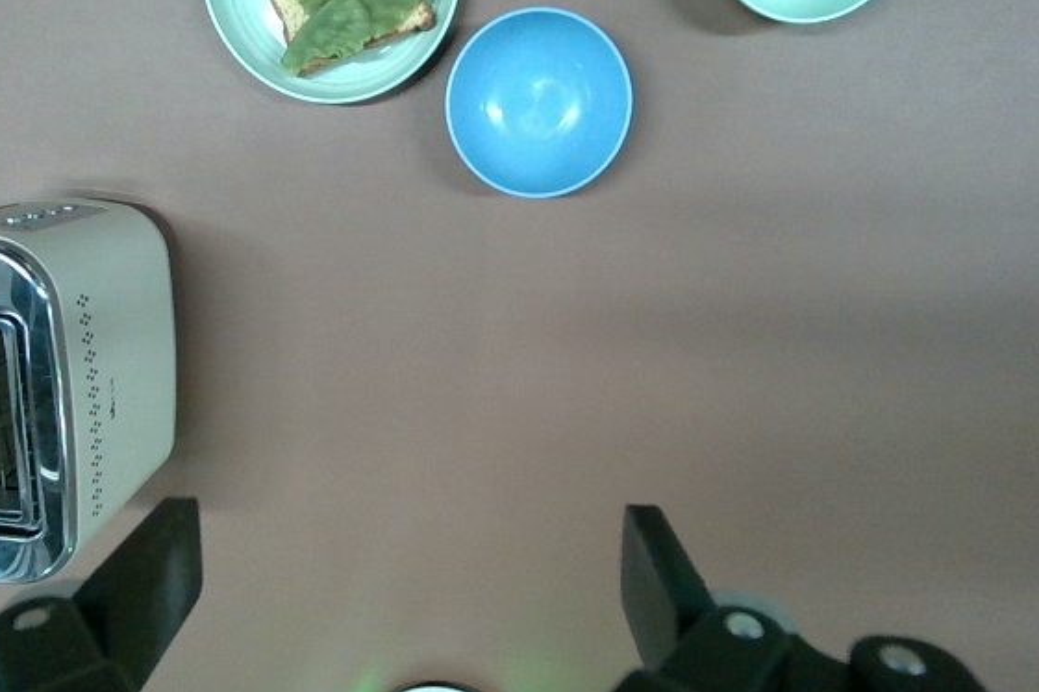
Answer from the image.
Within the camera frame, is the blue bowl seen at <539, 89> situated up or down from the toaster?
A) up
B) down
A
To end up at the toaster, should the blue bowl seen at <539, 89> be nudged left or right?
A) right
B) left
B
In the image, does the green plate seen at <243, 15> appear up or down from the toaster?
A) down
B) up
B
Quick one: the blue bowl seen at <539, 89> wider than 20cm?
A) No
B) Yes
A
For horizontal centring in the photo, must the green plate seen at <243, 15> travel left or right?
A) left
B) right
B
